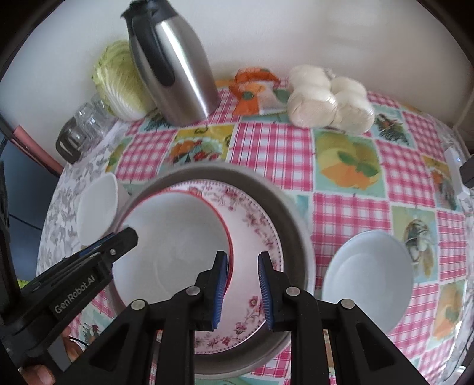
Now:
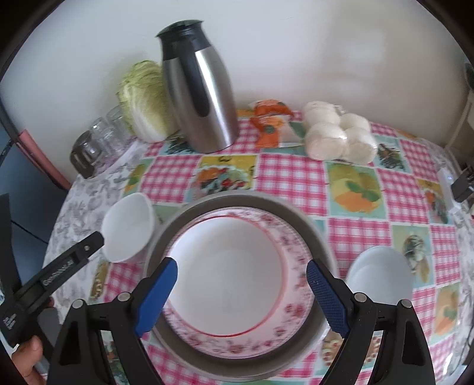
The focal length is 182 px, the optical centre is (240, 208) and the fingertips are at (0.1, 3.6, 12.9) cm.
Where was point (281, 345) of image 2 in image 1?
[242, 344]
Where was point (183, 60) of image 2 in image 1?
[140, 33]
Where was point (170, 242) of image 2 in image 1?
[122, 220]
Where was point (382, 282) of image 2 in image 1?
[375, 274]
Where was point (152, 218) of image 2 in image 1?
[117, 197]
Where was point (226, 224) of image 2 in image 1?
[176, 200]
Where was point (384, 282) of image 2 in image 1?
[378, 275]
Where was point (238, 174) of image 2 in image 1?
[212, 145]
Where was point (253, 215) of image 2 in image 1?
[216, 189]
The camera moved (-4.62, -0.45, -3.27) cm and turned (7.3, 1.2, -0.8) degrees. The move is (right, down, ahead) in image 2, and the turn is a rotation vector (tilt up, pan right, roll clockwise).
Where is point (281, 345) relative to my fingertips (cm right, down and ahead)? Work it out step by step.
Same point in image 1: (242, 344)
Lens distortion: too large to triangulate
Estimated depth: about 14.7 cm
Right of the camera: about 4.3 cm
Down from the camera: about 14.3 cm
From the fingertips = (right, down, depth) - fingertips = (4.3, 14.3, 14.7) - (0.1, 3.6, 12.9) = (4.2, 10.7, 1.8) cm
Between the fingers? no
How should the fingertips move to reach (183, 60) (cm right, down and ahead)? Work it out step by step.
Same point in image 1: (140, 33)
Lens distortion: too large to triangulate
Estimated depth: about 16.9 cm
Right of the camera: about -7.3 cm
Down from the camera: about -19.3 cm
From the fingertips = (right, down, depth) - fingertips = (-7.3, -19.3, 16.9) - (0.1, 3.6, 12.9) = (-7.4, -22.9, 4.0) cm
Between the fingers? no
